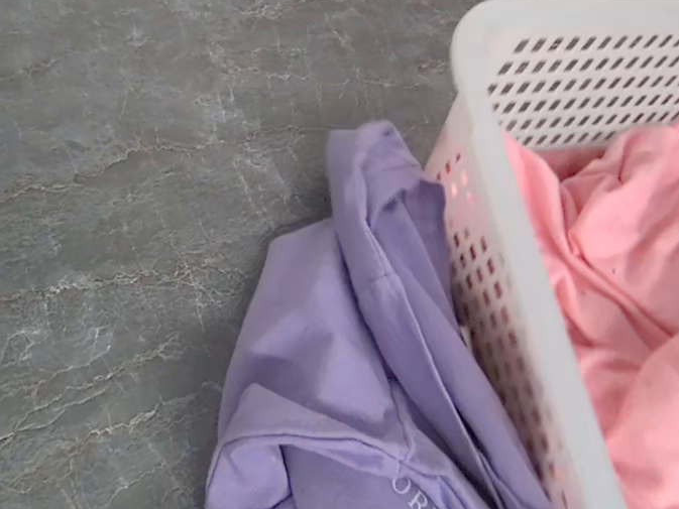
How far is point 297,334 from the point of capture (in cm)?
29.1

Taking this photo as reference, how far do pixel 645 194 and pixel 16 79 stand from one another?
33.9 centimetres

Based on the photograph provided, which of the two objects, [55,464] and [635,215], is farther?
[635,215]

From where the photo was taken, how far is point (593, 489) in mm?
260

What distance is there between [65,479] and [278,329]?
105 mm

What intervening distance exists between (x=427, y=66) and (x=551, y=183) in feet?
0.381

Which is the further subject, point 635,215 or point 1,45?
point 635,215

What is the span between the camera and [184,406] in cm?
29.9

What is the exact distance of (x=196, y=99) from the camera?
13.90 inches

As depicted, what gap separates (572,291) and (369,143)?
0.454 ft

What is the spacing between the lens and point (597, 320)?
385 mm

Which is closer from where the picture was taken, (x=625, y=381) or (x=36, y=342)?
(x=36, y=342)

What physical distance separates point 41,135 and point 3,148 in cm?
1.9

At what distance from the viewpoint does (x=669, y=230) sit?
0.402 meters

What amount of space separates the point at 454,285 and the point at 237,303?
0.330 ft

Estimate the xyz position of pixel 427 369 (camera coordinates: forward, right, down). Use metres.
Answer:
(0.280, 0.031, 0.041)

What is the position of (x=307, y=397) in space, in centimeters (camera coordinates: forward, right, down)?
(27.3, -1.5, 5.2)

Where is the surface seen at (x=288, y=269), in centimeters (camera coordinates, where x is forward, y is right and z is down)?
(31.3, -2.5, 0.6)

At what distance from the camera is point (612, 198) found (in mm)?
398

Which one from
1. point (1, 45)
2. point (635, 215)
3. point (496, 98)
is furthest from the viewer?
point (635, 215)

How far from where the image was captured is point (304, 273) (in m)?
0.307

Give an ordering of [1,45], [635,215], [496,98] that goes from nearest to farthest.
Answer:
1. [1,45]
2. [496,98]
3. [635,215]

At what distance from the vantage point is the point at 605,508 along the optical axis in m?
0.259
